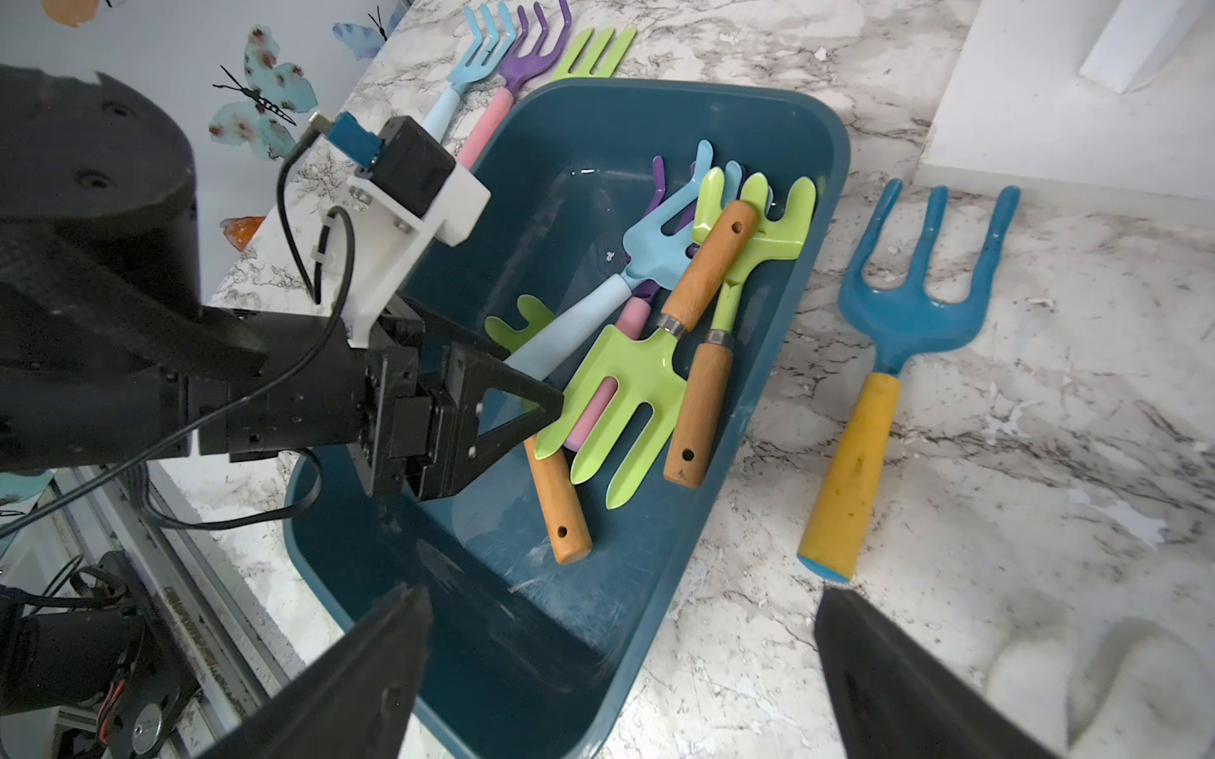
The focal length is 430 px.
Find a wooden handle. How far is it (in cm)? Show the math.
Location: (728, 238)
Endpoints: (677, 319), (749, 204)
Size in pixels = sqrt((749 - 677)^2 + (319 - 204)^2) = 136 px
Real size: about 7.8 cm
Distance from the camera = focal length * real size / size in pixels = 430 * 7.8 / 136 = 24.7 cm
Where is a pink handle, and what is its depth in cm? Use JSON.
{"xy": [635, 314], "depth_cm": 26.1}
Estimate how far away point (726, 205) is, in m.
0.26
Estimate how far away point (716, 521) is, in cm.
24.4
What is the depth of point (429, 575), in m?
0.28
